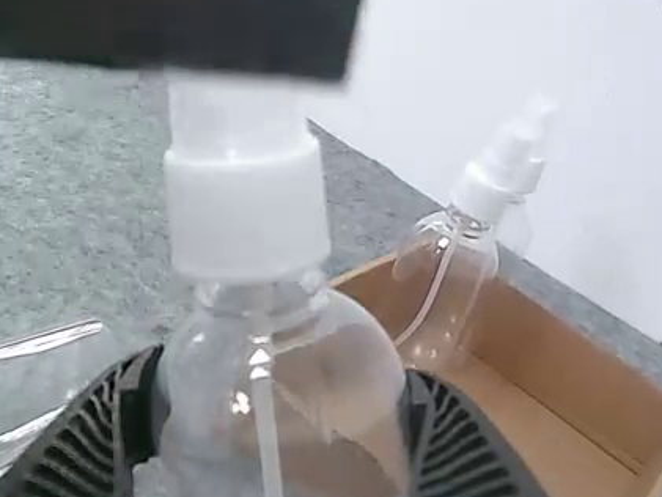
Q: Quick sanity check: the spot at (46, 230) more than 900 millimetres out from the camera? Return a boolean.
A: False
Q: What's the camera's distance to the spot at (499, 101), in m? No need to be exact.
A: Around 0.50 metres.
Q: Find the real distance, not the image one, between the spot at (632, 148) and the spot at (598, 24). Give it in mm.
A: My estimate is 80 millimetres.
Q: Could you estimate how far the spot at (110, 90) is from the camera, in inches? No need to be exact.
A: 21 inches or so.
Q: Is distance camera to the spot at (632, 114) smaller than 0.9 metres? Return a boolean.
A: True
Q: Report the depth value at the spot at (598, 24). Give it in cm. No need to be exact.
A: I'd say 44 centimetres.
